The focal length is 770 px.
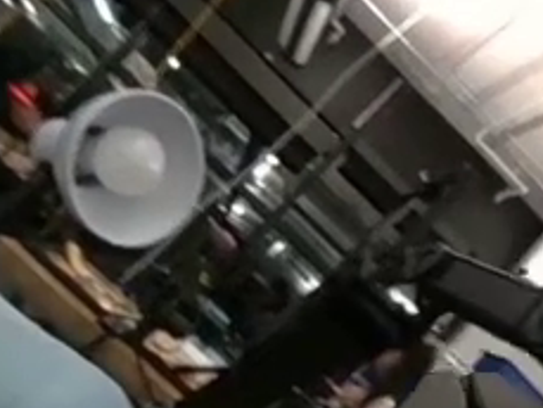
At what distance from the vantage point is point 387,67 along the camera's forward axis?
519.2 centimetres

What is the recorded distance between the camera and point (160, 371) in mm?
2008

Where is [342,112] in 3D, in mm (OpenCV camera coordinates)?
(483, -591, 5086)

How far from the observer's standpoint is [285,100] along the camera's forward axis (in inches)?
199.84

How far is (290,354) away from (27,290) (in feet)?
4.796

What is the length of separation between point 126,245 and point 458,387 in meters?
0.601

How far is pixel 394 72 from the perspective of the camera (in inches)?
204.36

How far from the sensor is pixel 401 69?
517.6 cm

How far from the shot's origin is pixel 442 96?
503.8 cm

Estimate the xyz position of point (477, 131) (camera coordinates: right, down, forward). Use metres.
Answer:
(1.380, -0.482, 5.033)

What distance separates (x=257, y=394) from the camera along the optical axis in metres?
0.688

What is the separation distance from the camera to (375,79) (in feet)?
16.910

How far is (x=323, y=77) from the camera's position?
5.128 meters

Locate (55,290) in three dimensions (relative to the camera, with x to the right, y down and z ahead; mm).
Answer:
(-527, 220, 1993)
